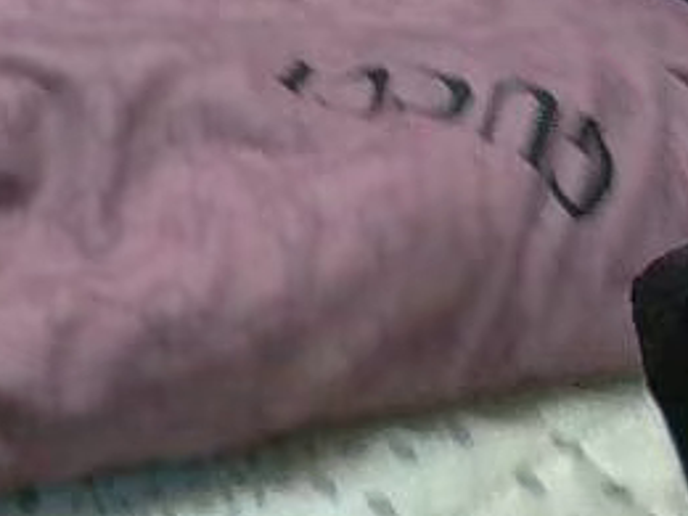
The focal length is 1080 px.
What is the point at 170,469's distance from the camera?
0.27 m

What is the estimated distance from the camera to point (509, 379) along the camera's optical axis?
0.28 meters

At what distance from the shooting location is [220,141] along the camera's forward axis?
10.15 inches

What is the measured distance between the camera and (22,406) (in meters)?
0.22

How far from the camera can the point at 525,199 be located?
263 mm

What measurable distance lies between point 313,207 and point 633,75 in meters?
0.11

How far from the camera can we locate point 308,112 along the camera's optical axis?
0.880ft

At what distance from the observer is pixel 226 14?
363 mm

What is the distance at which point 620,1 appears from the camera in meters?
0.38

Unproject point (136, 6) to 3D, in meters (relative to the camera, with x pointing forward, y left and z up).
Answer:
(0.363, 0.071, 0.086)

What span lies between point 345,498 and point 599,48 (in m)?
0.14

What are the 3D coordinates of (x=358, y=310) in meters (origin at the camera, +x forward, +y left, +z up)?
(0.248, -0.003, -0.012)

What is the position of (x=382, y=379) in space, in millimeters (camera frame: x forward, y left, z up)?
(262, -9, -29)

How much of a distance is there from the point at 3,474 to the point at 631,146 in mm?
173

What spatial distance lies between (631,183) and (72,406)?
0.489 ft

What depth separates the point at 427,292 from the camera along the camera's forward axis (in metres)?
0.26

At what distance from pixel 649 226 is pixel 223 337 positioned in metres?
0.12
